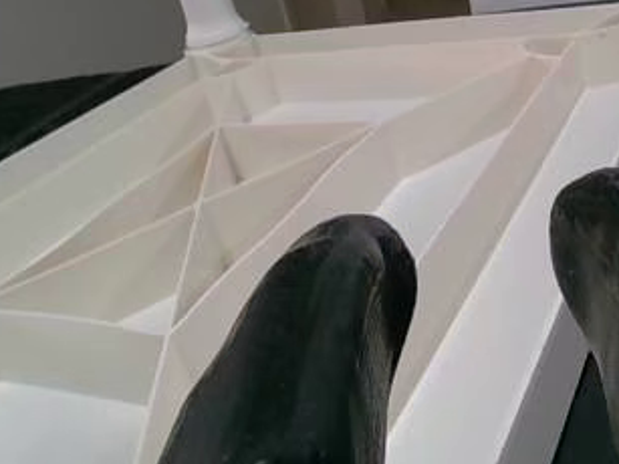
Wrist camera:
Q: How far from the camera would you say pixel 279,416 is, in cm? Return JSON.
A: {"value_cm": 6.4}
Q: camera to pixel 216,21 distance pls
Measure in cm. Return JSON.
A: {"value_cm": 55.0}
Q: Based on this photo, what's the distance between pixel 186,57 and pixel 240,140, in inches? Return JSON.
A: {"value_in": 4.4}
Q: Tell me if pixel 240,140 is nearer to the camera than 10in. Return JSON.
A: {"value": false}
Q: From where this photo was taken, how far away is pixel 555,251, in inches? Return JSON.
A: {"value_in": 4.0}
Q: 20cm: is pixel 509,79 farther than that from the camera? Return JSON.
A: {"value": true}
